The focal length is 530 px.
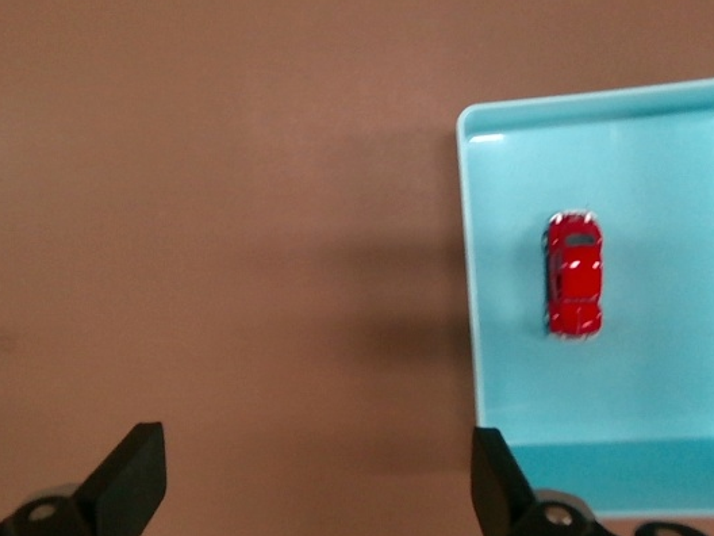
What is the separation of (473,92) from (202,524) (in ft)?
1.677

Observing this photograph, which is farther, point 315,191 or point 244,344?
point 244,344

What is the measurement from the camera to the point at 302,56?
0.467 meters

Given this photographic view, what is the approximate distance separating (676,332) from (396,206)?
27.8 centimetres

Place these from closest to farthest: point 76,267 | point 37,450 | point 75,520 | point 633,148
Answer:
point 75,520 < point 633,148 < point 76,267 < point 37,450

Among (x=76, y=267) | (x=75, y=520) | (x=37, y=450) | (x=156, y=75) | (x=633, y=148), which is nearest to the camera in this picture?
(x=75, y=520)

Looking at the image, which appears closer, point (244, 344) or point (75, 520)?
point (75, 520)

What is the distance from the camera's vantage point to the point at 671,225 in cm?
45.8

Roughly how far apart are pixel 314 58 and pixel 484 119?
16.6 cm

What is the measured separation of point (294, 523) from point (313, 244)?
29.0cm

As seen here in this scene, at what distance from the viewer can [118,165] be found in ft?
1.650

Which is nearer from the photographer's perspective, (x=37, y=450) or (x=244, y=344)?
(x=244, y=344)

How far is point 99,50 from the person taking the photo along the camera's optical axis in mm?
486

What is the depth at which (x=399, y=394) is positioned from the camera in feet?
1.671

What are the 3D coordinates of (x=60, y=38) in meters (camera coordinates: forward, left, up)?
(0.489, 0.284, 0.219)

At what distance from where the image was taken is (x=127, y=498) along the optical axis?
0.127 m

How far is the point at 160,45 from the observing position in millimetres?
479

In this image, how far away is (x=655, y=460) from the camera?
18.22 inches

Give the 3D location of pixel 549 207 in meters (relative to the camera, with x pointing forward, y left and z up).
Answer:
(0.466, -0.173, 0.054)

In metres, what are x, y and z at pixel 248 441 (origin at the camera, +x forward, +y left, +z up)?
(0.535, 0.110, -0.176)

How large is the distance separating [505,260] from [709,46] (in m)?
0.246

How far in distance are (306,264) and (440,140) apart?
16.9cm

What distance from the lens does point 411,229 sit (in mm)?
482
